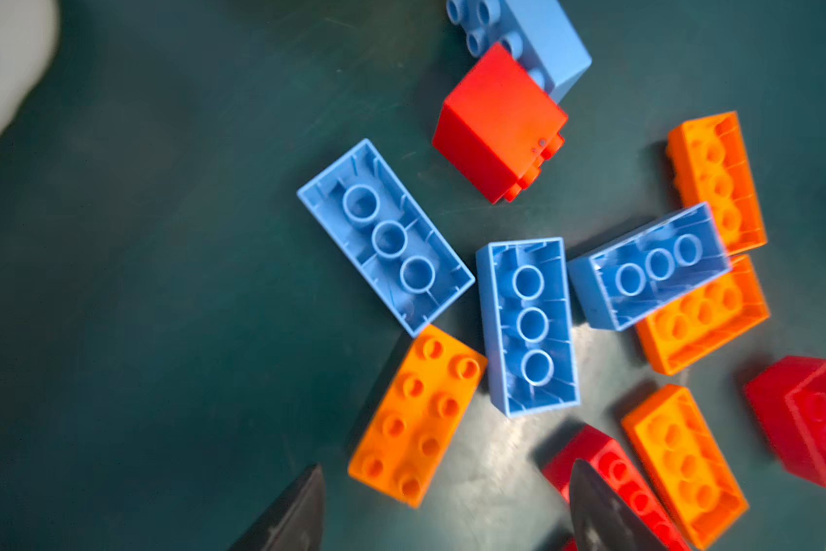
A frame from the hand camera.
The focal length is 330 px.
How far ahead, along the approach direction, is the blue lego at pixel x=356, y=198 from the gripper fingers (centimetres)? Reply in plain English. The gripper's remaining advance to be level with the blue lego at pixel x=356, y=198 is 6.0 centimetres.
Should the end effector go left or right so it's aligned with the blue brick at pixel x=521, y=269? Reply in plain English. In this image, the blue brick at pixel x=521, y=269 sits on the gripper's right.
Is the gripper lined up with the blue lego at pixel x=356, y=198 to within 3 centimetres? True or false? false
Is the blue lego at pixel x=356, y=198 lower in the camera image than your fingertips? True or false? False.
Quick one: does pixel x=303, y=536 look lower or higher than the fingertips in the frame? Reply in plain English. Pixel x=303, y=536 is lower in the frame.
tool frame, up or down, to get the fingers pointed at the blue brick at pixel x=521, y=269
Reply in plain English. For pointing at the blue brick at pixel x=521, y=269, the required vertical shift in the end effector's frame is up.
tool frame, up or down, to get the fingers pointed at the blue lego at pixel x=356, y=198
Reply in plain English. To aim directly at the blue lego at pixel x=356, y=198, the end effector must shift, in its own frame, up.
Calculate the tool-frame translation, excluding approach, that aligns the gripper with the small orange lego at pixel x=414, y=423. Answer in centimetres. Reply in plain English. The in-plane displacement from the gripper axis to the small orange lego at pixel x=414, y=423 amounts to 1.3 centimetres to the left and 2.0 centimetres down.
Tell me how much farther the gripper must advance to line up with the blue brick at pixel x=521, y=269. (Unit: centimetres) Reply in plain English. Moving straight along its axis, the tool tip reaches the level of the blue brick at pixel x=521, y=269 after 5.7 centimetres.
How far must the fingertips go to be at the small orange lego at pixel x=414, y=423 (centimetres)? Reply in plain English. From the end effector fingertips to the small orange lego at pixel x=414, y=423 it is 3.8 centimetres.
